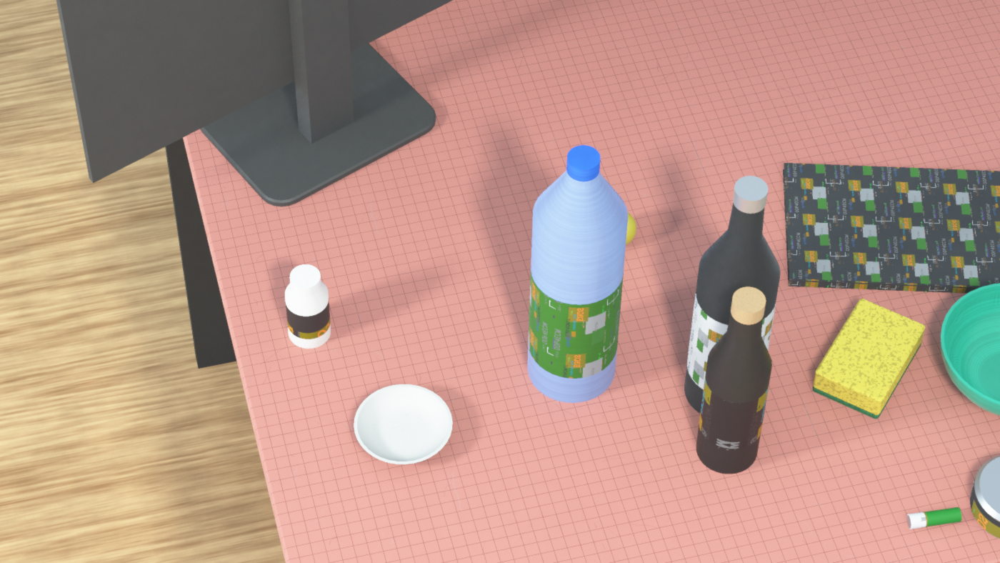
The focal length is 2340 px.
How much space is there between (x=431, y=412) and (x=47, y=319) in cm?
104.7

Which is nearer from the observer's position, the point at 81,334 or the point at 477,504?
the point at 477,504

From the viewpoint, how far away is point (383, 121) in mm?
2535

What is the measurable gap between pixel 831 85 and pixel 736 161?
6.29 inches

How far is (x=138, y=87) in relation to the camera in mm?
2324

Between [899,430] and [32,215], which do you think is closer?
[899,430]

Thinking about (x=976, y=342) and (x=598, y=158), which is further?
(x=976, y=342)

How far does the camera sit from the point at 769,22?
265.4 cm

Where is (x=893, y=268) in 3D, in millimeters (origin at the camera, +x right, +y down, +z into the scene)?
(405, -13, 2411)

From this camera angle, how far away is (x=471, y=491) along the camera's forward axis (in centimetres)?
224.3

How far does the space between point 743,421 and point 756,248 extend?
0.173m

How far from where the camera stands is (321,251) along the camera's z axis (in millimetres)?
2431

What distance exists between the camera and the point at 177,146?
9.176ft

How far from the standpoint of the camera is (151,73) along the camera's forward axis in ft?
7.618

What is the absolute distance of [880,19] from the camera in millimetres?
2659

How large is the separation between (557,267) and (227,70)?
0.453 m

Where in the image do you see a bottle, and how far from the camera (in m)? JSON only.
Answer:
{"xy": [576, 281], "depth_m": 2.166}

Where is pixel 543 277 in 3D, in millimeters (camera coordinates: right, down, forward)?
(41, -4, 2183)
